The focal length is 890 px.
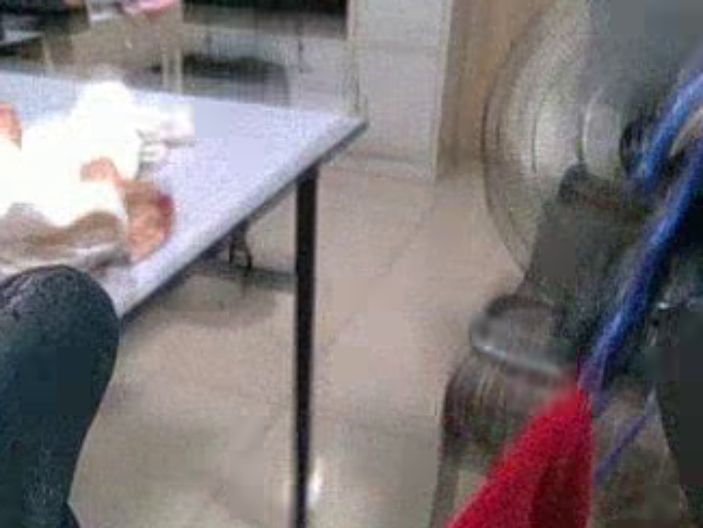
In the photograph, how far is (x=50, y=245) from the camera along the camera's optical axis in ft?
2.162

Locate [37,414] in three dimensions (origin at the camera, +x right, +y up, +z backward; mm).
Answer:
(-28, -13, -76)

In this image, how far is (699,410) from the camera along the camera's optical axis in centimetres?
9.1

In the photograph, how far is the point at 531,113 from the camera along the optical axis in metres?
1.096

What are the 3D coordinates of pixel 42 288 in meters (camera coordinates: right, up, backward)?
(-0.031, -0.003, -0.086)

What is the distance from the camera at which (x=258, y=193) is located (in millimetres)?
850

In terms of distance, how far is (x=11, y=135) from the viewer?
809 millimetres

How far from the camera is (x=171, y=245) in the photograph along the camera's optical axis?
0.723m

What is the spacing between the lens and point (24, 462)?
2.86 inches

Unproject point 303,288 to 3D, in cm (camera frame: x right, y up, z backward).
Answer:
(-6.7, -3.5, -121.4)

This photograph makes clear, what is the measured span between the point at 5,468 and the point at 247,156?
895mm

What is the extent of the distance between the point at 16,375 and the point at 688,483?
0.068 meters

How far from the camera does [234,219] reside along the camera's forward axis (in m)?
0.784

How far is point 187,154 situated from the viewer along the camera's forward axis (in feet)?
3.099
